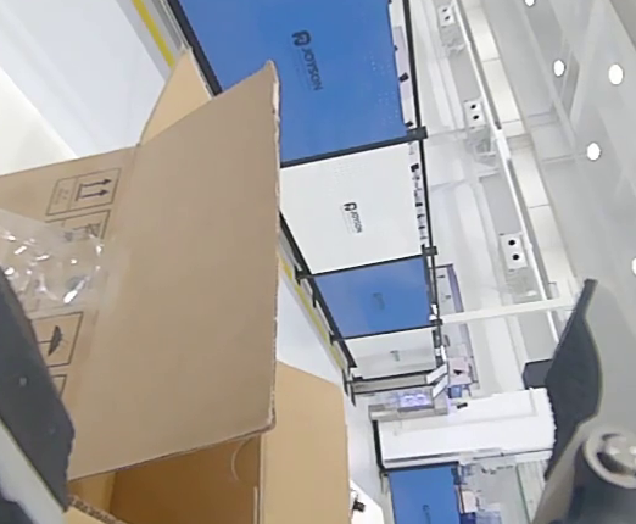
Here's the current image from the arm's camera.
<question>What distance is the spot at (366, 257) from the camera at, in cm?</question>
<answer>439 cm</answer>
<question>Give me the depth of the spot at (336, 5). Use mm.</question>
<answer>2640 mm</answer>
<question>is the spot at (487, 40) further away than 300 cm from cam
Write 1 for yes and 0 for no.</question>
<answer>1</answer>
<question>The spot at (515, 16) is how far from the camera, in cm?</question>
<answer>744 cm</answer>
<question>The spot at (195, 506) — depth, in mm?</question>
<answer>541 mm</answer>
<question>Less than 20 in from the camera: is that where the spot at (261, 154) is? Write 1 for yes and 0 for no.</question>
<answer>1</answer>
